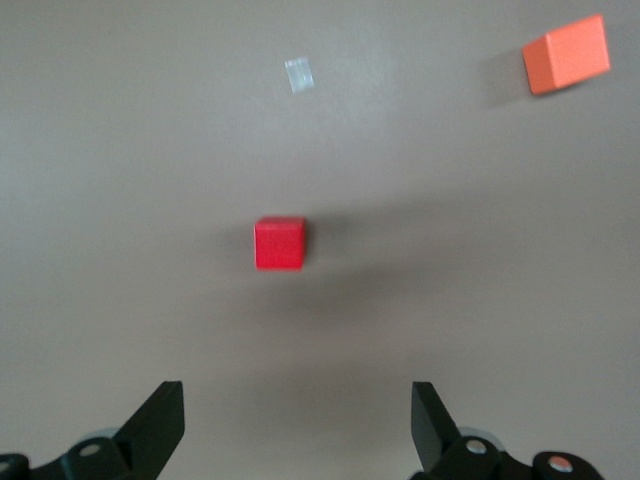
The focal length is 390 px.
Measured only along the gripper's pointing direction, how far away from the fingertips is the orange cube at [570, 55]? about 206 mm
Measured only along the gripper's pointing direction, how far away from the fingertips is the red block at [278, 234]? about 236 mm
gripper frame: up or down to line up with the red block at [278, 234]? up
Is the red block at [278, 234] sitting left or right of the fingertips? left
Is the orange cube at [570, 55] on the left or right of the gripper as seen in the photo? right
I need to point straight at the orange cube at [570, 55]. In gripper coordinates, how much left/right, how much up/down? right by 236 mm and up by 218 mm
